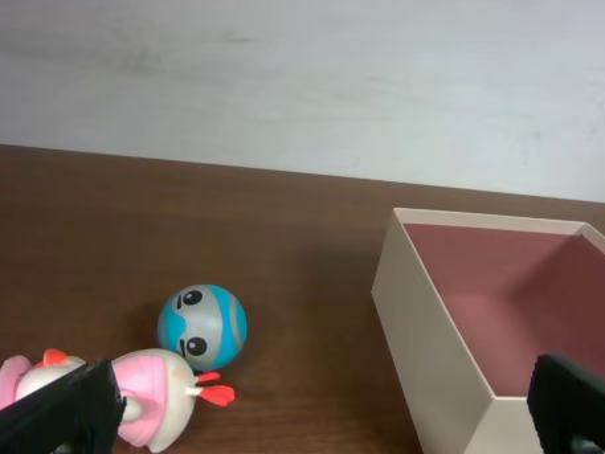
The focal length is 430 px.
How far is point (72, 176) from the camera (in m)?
0.515
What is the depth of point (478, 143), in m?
0.642
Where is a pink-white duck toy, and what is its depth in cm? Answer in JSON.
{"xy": [156, 379], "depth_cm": 23.3}
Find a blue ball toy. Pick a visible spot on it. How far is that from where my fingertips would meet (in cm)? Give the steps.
Where the fingertips would meet: at (325, 379), depth ≈ 9.5 cm
Blue ball toy: at (203, 317), depth ≈ 27.2 cm
Ahead = object depth − fingertip depth = 27.2 − 9.5 = 17.7 cm
Right of the fingertips ≈ -7.9 cm
Down from the fingertips ≈ 2.3 cm
Distance = √(ahead² + right² + down²) = √(17.7² + (-7.9)² + 2.3²) = 19.5 cm
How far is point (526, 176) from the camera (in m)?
0.679
